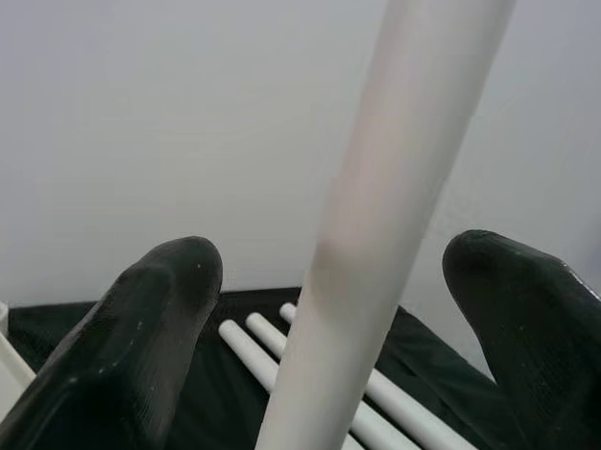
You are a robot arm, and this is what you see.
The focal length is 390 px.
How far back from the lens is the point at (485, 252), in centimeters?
About 9 cm
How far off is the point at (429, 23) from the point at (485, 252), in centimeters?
About 5 cm
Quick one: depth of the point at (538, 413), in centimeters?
About 7 cm
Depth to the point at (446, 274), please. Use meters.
About 0.10 m
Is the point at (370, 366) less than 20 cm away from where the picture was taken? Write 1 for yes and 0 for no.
1
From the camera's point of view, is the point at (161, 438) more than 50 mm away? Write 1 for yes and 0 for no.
1
